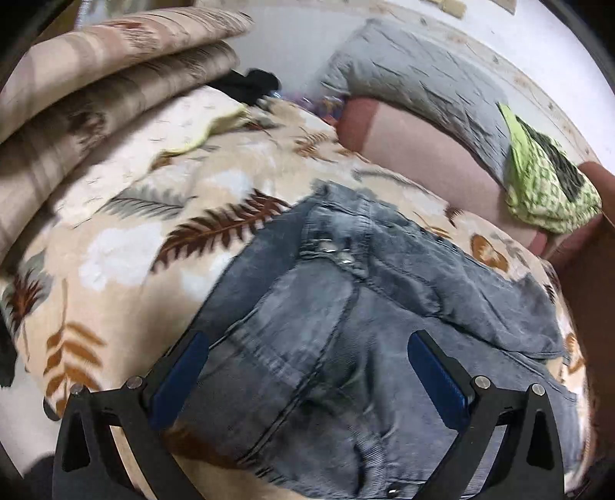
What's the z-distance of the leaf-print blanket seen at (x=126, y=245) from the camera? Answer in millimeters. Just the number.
181

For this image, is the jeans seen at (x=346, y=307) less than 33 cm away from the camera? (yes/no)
yes

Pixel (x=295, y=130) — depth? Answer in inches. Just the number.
19.6

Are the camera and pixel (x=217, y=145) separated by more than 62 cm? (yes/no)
no

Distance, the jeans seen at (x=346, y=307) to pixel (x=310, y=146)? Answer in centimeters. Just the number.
41.2

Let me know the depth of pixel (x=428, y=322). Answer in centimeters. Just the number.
20.0

